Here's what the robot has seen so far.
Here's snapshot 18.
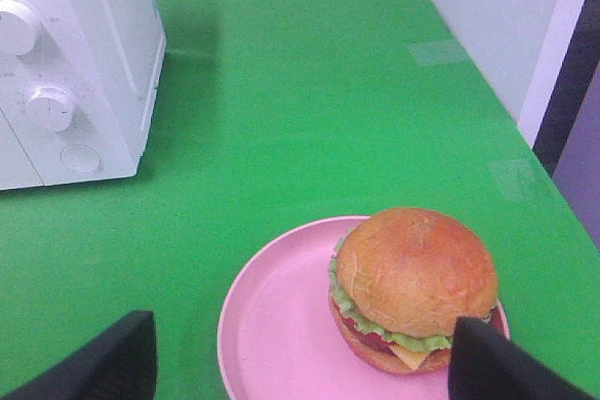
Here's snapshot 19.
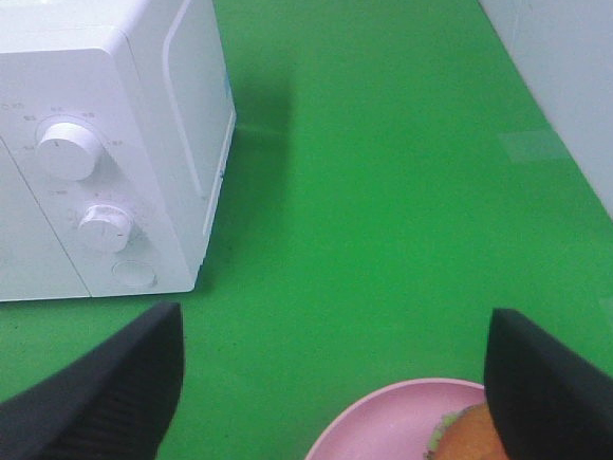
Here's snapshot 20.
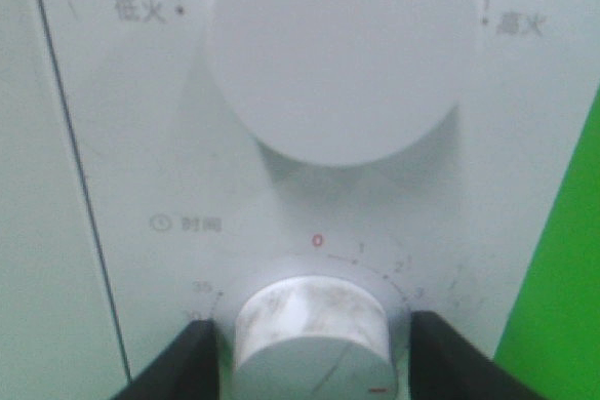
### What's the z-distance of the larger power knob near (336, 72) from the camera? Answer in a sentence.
The larger power knob near (336, 72) lies at roughly 2.8 in from the camera.

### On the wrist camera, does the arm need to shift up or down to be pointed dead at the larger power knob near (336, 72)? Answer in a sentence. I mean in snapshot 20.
In the camera picture, the jaws need to travel toward the larger power knob near (336, 72) by going up.

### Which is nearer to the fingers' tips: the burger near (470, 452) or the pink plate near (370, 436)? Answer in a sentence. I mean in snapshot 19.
Of the two candidates, the burger near (470, 452) and the pink plate near (370, 436), the one nearest the TCP is the burger.

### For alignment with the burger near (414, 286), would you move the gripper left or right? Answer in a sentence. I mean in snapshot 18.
To grasp the burger near (414, 286), the jaws have to slide right.

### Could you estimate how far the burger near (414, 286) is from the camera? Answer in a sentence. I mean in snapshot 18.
The range from the camera to the burger near (414, 286) is 12.1 in.

